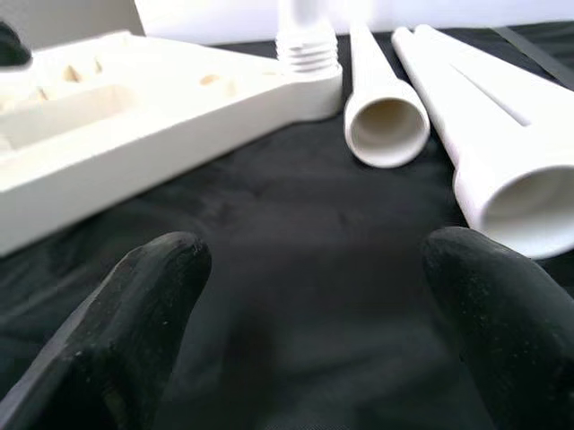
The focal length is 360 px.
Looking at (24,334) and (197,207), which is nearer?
(24,334)

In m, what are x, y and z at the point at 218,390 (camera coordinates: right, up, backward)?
(-0.022, -0.057, -0.115)

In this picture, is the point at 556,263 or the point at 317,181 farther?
the point at 317,181

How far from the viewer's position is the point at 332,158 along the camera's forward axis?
0.741 ft

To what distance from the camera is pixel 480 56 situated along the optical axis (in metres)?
0.265

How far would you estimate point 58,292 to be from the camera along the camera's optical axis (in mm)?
157

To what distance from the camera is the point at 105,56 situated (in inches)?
16.93

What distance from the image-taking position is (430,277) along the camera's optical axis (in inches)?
3.81

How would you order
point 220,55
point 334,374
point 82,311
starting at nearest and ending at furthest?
point 82,311
point 334,374
point 220,55

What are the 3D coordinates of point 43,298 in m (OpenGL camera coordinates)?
(-0.105, -0.038, -0.155)

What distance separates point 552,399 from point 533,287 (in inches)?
0.70

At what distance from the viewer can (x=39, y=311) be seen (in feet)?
0.493

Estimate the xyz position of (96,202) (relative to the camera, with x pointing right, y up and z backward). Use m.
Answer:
(-0.104, 0.004, -0.197)

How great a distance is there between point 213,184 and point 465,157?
0.452 feet

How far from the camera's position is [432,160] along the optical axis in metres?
0.212

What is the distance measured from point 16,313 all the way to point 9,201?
0.055 meters

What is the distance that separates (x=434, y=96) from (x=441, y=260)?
0.165 m

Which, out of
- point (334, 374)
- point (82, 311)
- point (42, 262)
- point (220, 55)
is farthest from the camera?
point (220, 55)

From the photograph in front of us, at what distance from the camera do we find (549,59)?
343 mm

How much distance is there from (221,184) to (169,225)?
42mm

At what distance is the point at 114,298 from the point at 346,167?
0.557ft

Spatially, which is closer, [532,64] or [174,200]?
[174,200]

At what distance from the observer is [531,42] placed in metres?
0.401
